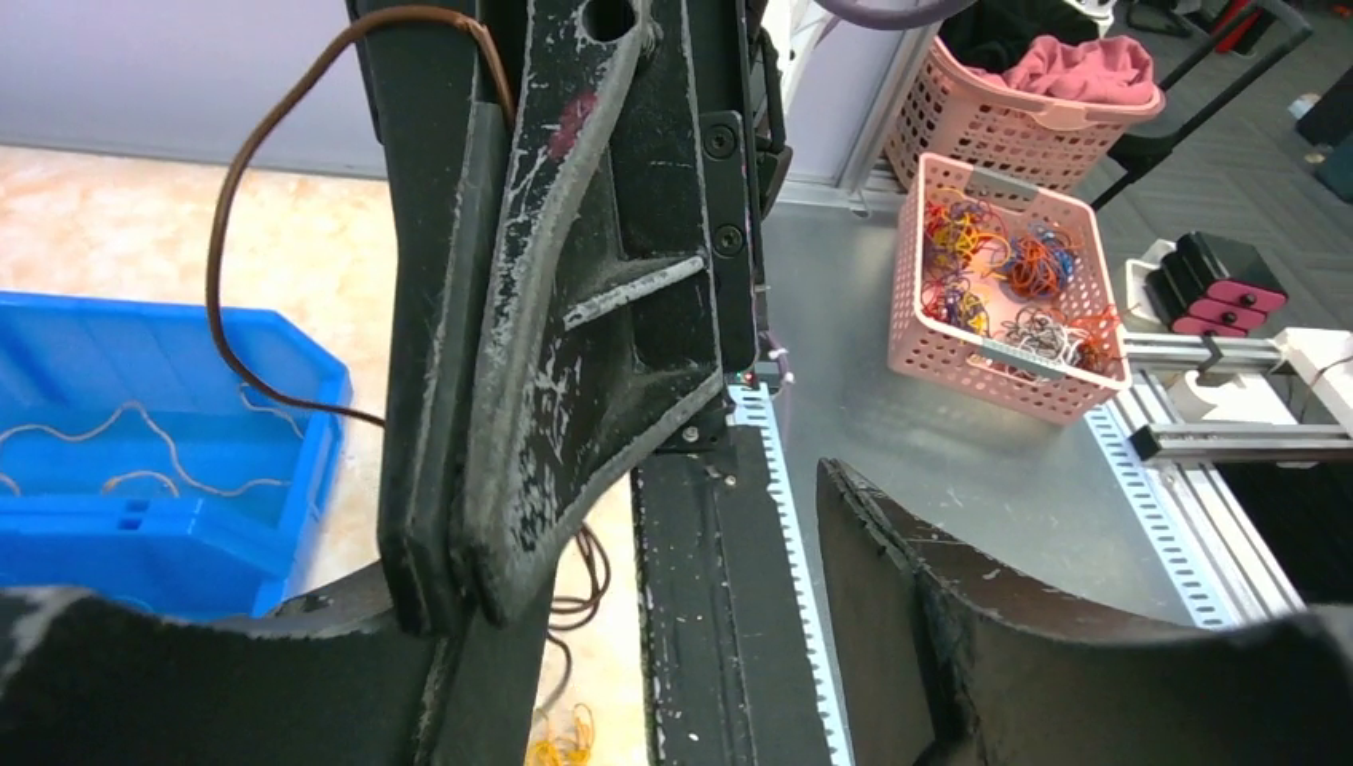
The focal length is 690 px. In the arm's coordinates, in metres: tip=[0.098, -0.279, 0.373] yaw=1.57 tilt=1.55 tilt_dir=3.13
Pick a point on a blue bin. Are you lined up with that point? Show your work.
Blue bin: at (185, 541)
Where the gripper would land if lowered straight down: (687, 472)
Error right in the image ≈ -0.237 m
Error up in the image ≈ 0.087 m, after correcting for the viewing angle (in raw pixels, the point is below the landing spot)
Image right, in the arm's axes = (cos(yaw), sin(yaw)) = (cos(1.57), sin(1.57)) = (0.001, 1.000)
Image up, in the arm's axes = (-sin(yaw), cos(yaw)) = (-1.000, 0.001)
Move = error right × image right + error up × image up = -0.237 × (0.001, 1.000) + 0.087 × (-1.000, 0.001) = (-0.087, -0.237) m
Goal = tip + move = (0.098, -0.279) + (-0.087, -0.237) = (0.011, -0.516) m
Length of the move = √((-0.087)² + (-0.237)²) = 0.252 m
Lined up (within 0.02 m)? 0.252 ≥ 0.02, so no
